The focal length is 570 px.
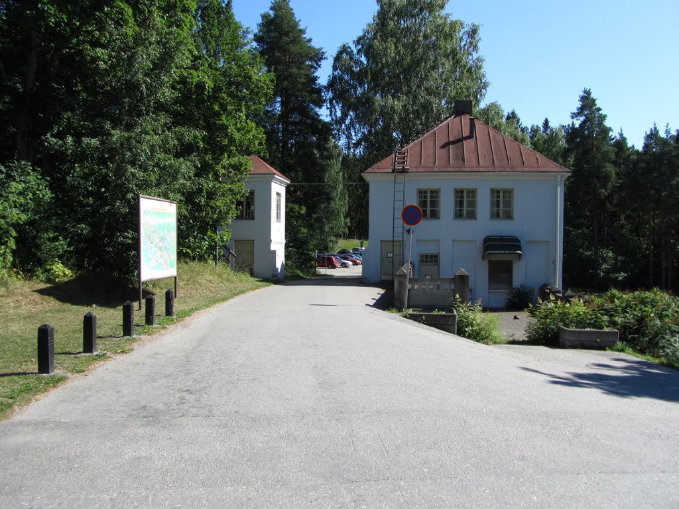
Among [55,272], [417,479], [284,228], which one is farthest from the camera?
[284,228]

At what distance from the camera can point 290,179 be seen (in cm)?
4684

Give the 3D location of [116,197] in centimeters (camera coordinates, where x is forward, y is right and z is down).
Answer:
(1616, -633, -163)

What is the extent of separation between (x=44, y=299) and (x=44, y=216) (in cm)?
266

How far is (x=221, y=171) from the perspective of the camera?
24875 mm

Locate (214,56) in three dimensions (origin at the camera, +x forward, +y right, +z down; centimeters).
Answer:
(2605, -572, -908)

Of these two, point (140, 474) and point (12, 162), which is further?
point (12, 162)

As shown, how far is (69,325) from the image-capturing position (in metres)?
12.3

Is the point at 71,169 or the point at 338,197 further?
the point at 338,197

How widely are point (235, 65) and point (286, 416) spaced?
21.0 metres

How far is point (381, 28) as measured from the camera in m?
40.6

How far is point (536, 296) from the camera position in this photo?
29.1 meters

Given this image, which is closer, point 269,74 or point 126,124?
point 126,124

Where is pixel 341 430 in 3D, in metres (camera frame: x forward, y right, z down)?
(5.77, 0.02, 1.78)

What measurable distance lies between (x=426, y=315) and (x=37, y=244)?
1100 centimetres

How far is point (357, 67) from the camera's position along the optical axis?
41188mm

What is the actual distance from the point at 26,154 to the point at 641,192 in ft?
154

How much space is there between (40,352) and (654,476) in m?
7.54

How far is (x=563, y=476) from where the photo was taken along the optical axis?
15.6ft

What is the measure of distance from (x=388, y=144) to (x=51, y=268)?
27.7m

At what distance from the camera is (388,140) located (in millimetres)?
39875

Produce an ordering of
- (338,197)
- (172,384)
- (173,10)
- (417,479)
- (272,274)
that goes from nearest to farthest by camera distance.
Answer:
(417,479), (172,384), (173,10), (272,274), (338,197)

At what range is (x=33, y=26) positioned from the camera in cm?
1619
